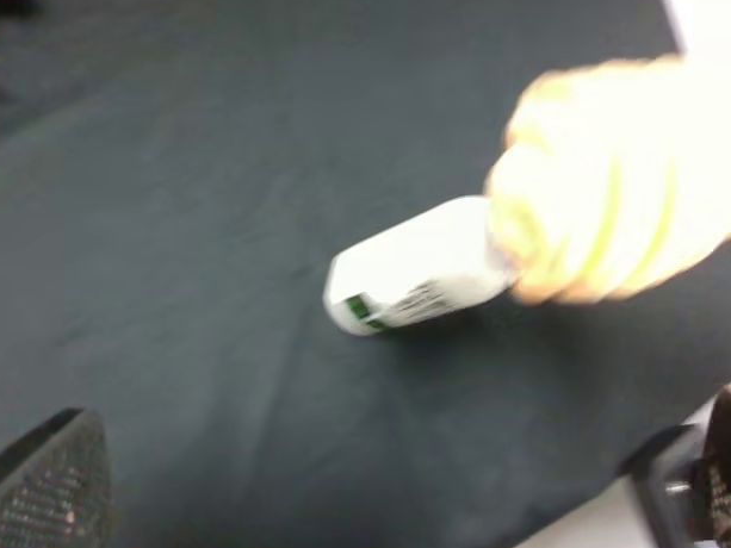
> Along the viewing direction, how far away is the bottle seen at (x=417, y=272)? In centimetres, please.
The depth is 34.2 cm.
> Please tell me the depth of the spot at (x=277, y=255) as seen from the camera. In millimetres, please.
Close to 440 mm.
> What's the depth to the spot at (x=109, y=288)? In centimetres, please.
I'd say 37.3 cm.
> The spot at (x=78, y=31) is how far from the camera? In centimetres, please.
I'd estimate 39.7 cm.
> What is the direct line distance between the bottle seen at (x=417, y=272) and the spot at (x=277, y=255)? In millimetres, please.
Approximately 126 mm.
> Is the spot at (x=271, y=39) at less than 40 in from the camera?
Yes
